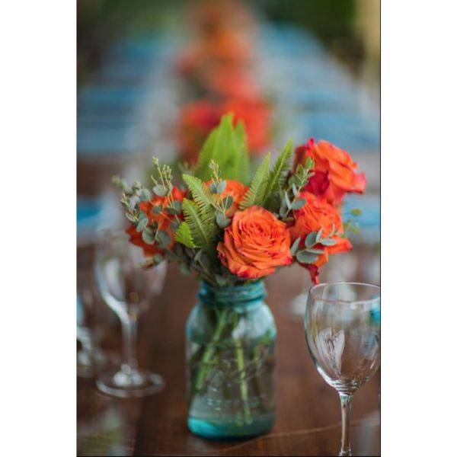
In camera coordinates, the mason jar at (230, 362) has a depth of 114.8 cm.
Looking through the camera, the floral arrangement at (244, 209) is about 104.7 cm away.
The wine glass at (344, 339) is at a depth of 99.6 cm.
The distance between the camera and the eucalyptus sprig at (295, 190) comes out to 103.0 cm.
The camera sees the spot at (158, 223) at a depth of 107.5 cm.
